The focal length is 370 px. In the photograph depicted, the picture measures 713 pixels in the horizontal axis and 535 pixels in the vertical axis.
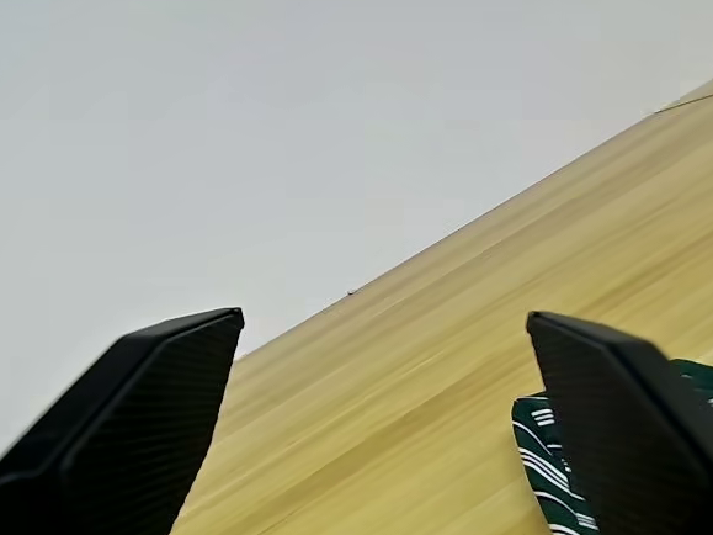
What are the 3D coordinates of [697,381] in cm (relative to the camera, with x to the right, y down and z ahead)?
(21.5, 7.2, 22.4)

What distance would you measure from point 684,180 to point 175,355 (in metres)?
0.65

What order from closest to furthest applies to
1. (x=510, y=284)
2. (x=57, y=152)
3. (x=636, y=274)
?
1. (x=636, y=274)
2. (x=510, y=284)
3. (x=57, y=152)

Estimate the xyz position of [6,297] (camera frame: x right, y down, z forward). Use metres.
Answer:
(-0.647, 0.056, 0.708)

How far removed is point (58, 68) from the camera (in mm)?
673

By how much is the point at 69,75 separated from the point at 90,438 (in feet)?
2.80

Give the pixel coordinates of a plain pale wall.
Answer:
(216, 110)

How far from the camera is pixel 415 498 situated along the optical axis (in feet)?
0.84

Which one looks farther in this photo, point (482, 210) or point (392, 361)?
point (482, 210)

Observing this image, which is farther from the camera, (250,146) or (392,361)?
(250,146)

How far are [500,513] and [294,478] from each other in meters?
0.19

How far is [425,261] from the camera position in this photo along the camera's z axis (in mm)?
719

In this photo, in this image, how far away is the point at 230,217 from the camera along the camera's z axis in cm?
73.8

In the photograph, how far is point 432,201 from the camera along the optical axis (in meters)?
0.78

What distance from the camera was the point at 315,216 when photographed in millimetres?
757

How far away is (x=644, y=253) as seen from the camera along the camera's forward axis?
1.269ft

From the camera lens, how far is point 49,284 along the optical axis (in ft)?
2.35

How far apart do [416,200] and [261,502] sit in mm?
605
